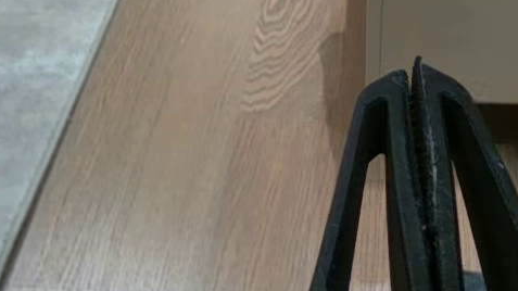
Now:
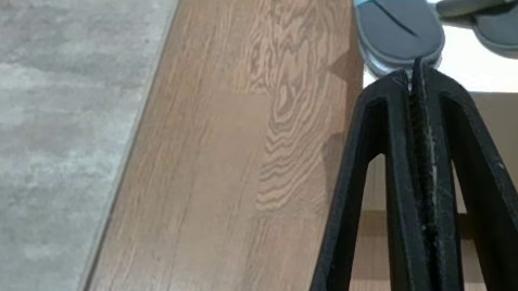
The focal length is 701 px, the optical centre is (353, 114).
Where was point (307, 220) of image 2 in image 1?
[301, 123]
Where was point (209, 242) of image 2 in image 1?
[184, 146]
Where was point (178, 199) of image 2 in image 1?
[150, 100]
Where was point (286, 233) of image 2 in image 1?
[276, 137]
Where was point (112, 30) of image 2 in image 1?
out of view
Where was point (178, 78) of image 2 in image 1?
out of view
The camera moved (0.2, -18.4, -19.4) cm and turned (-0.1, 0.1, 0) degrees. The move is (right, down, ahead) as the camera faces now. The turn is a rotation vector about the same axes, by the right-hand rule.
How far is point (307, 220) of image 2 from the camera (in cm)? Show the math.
Match in image 1: (301, 123)
Lens distortion: small
With the camera's turn undone = (301, 123) rotated by (0.1, -0.1, 0) degrees = (300, 122)
Disparity in y = 122 − 220 = -98 px
Pixels from centre = 122 − 114 = 8 px
Depth = (focal length × move down − pixels from centre × move ahead) ÷ disparity = (701 × (-18.4) − 8 × (-19.4)) ÷ (-98) = (-12898.4 − (-155.2)) ÷ (-98) = -12743.2 ÷ (-98) = 130.0 cm
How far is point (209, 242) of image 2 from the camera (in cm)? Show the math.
Match in image 1: (184, 146)
Lens distortion: small
With the camera's turn undone = (184, 146) rotated by (0.1, -0.1, 0) degrees = (183, 145)
Disparity in y = 145 − 242 = -97 px
Pixels from centre = 145 − 114 = 31 px
Depth = (focal length × move down − pixels from centre × move ahead) ÷ disparity = (701 × (-18.4) − 31 × (-19.4)) ÷ (-97) = (-12898.4 − (-601.4)) ÷ (-97) = -12297 ÷ (-97) = 126.8 cm
